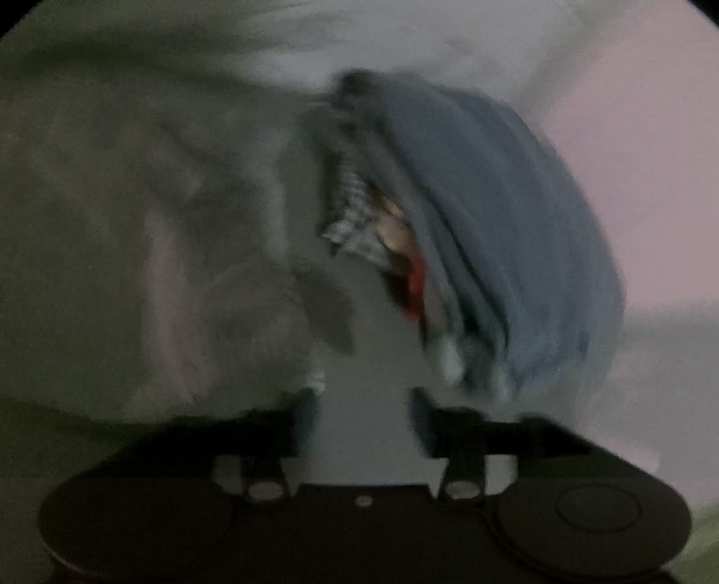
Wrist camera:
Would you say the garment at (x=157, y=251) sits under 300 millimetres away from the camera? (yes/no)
Yes.
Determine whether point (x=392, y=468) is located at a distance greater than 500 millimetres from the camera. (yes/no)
No.
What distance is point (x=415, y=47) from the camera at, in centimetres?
33.8 centimetres.
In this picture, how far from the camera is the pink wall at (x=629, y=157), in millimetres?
341 millimetres.
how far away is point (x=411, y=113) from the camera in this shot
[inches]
9.4 inches.
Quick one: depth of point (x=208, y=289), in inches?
8.6 inches.
